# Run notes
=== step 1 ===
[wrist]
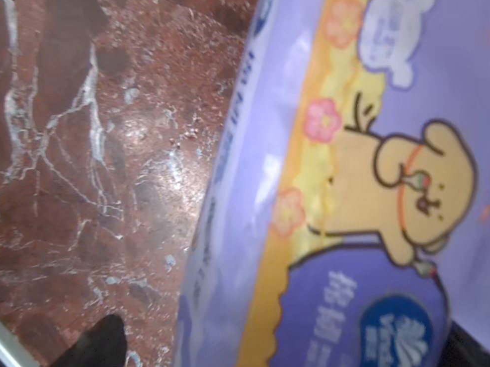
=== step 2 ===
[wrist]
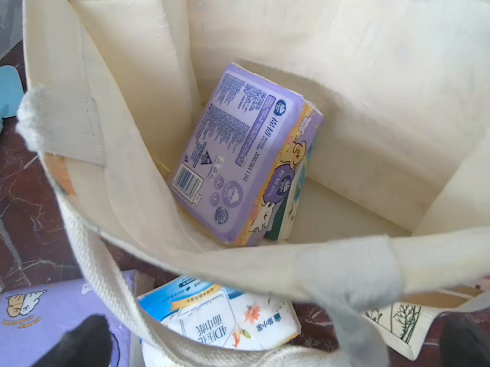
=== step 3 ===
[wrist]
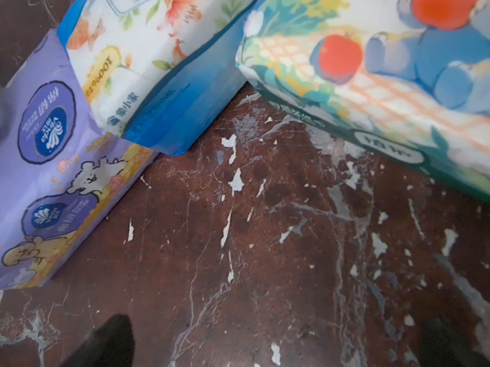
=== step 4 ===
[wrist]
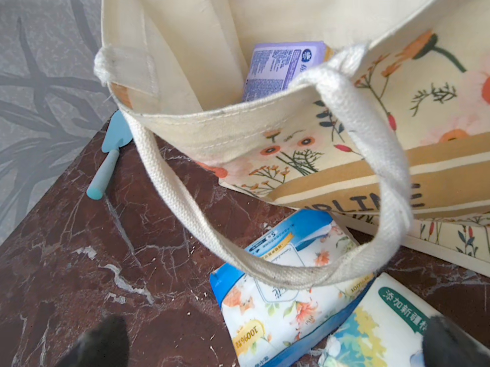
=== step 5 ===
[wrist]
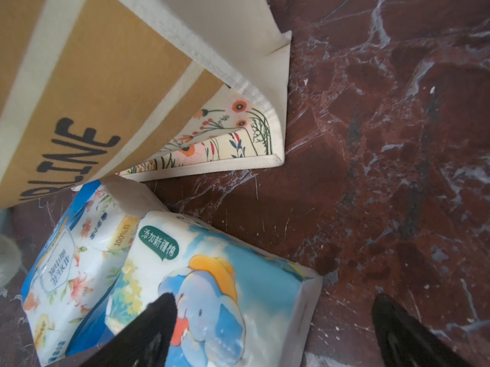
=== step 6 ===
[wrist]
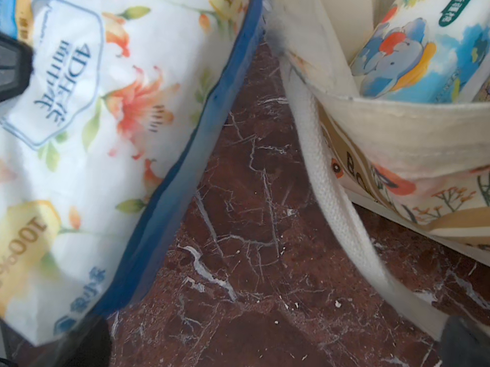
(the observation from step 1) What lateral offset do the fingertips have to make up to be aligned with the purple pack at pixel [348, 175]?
My estimate is 1.3 cm right.
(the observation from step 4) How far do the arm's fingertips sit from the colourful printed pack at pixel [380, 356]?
About 19.3 cm from the colourful printed pack at pixel [380, 356].
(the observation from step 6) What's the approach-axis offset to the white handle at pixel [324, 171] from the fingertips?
I'd say 8.2 cm.
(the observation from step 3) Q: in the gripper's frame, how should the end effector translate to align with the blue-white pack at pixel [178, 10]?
Shift it 4.3 cm left and 6.9 cm up.
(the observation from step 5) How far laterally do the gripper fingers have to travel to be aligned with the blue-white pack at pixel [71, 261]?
Roughly 16.6 cm left for the blue-white pack at pixel [71, 261].
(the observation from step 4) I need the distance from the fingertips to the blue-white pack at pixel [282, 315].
Distance is 20.0 cm.
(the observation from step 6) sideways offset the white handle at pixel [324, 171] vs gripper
Probably 2.4 cm right.
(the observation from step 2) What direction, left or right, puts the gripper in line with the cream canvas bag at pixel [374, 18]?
I'm going with right.
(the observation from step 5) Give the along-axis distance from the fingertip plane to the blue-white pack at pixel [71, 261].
Close to 6.1 cm.
